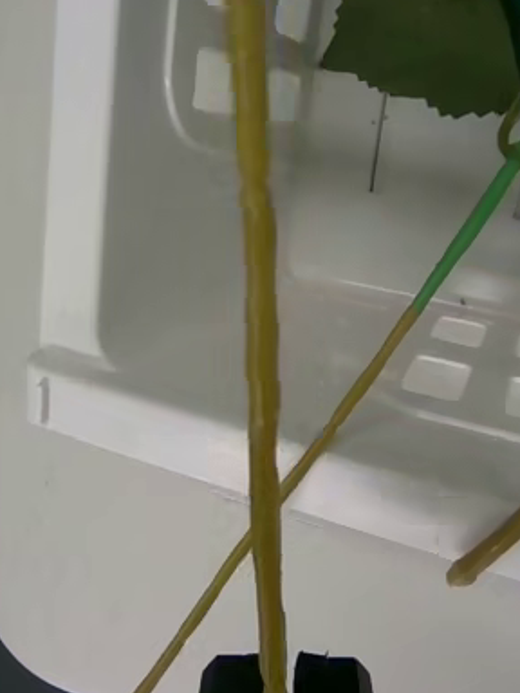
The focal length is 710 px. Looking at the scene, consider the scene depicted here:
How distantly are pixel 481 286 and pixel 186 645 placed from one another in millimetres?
211

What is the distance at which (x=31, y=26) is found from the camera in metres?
0.277

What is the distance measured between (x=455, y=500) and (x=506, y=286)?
0.110 meters

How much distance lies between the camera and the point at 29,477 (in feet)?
1.113

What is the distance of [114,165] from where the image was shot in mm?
154

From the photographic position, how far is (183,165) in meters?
0.176

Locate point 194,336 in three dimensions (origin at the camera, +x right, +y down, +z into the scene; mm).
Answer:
(-17, -3, 185)

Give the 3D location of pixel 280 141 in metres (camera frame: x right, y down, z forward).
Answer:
(0.007, -0.065, 0.221)

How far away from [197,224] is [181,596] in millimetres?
196

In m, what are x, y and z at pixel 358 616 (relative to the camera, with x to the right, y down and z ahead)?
(0.040, 0.109, 0.287)

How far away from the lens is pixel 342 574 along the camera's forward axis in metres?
0.286

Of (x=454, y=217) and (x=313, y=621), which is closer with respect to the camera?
(x=454, y=217)

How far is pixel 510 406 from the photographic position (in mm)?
167

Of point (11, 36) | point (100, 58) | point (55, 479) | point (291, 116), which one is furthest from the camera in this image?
point (55, 479)

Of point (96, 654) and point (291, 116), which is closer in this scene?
point (291, 116)

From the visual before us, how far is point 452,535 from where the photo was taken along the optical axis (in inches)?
5.29

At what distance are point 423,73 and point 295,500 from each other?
0.334 ft

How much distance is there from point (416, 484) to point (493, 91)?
8.9cm

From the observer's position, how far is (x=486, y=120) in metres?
0.215

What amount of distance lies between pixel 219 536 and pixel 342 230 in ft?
0.475

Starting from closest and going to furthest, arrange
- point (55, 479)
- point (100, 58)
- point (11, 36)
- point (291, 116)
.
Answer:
point (100, 58)
point (291, 116)
point (11, 36)
point (55, 479)

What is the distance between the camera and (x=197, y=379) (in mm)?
164

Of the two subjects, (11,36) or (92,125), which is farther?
(11,36)
